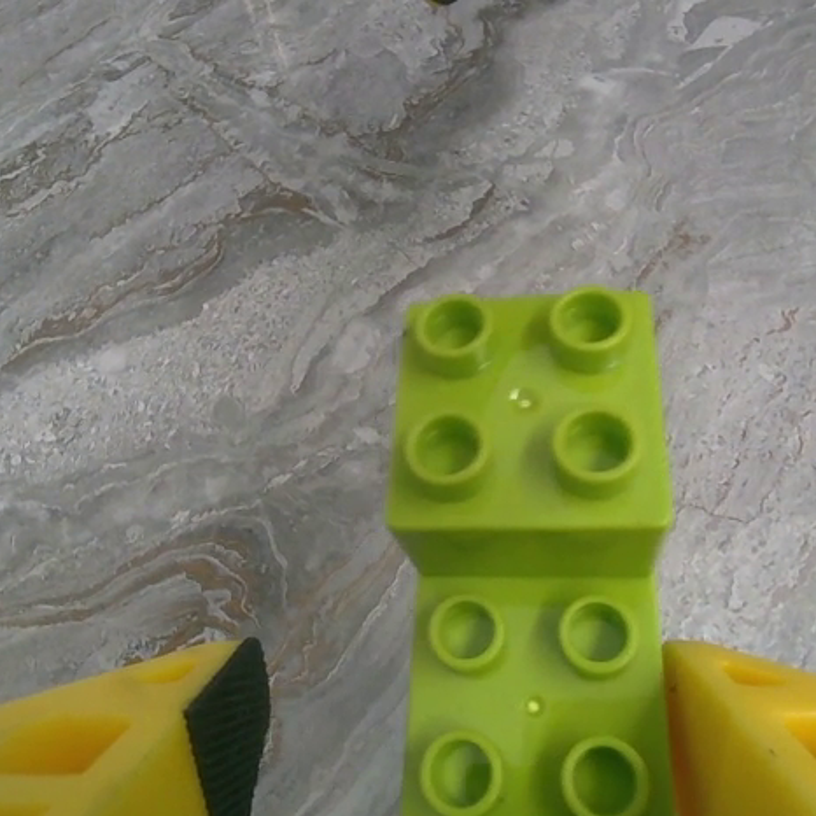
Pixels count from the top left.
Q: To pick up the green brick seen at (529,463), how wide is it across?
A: Roughly 3.1 centimeters.
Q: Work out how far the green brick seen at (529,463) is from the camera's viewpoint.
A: 7.8 centimeters, roughly.
